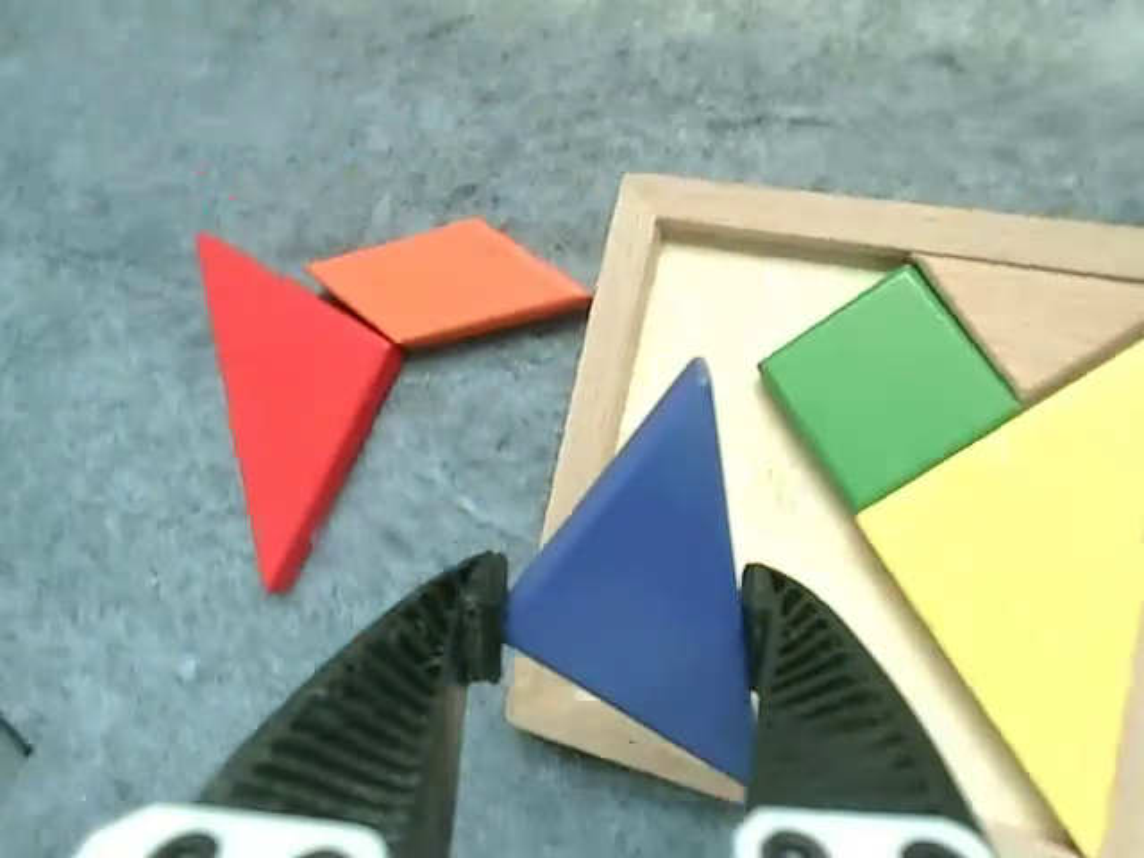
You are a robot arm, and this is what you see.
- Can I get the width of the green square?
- It's about 0.036 meters across.
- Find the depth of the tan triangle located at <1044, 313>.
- It's 0.150 meters away.
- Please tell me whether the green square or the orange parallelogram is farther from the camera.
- The orange parallelogram is farther.
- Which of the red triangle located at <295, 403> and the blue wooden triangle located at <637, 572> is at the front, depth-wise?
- It looks like the blue wooden triangle is nearer.
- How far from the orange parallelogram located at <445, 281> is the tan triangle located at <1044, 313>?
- Approximately 0.126 meters.
